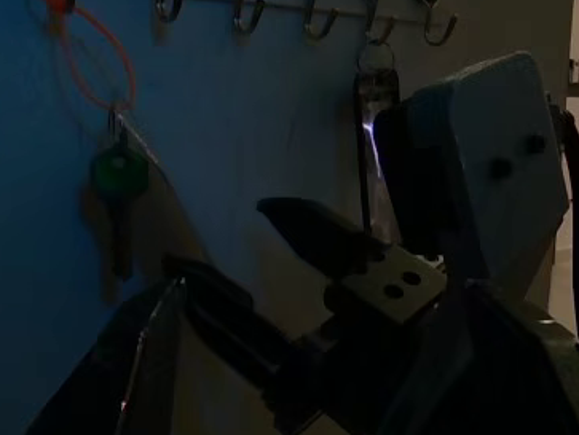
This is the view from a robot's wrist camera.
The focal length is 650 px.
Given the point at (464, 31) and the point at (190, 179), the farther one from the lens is the point at (464, 31).
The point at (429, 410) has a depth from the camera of 182 mm.
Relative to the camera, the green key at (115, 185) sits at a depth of 238 mm.
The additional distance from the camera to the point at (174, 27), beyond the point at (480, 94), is 111 mm.
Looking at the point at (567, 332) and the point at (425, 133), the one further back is the point at (425, 133).
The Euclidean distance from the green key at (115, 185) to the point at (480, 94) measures 136 mm.
